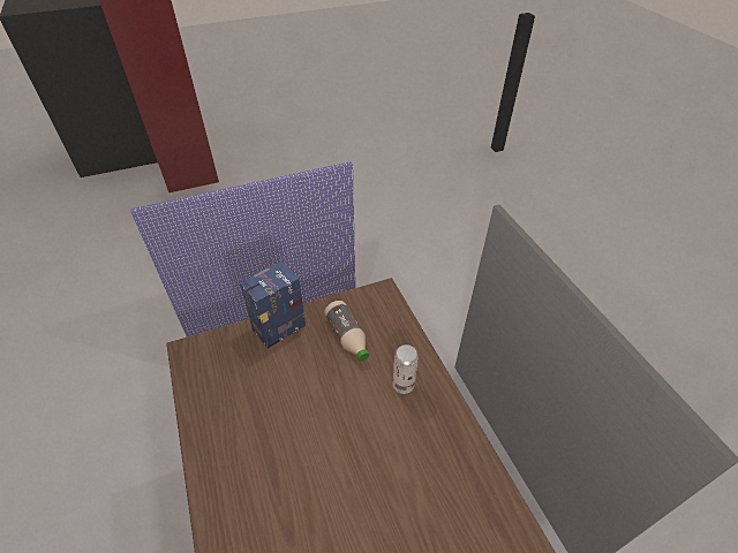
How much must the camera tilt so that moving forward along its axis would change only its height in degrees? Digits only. 44
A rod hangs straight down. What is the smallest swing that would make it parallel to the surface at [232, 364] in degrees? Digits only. 90
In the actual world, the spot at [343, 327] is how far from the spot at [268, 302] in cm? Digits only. 20
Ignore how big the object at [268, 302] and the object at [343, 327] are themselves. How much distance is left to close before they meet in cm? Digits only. 5
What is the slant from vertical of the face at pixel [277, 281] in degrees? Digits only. 89
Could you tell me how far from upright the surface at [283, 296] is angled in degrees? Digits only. 0
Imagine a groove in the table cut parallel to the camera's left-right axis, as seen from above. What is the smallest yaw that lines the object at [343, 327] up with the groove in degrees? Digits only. 63
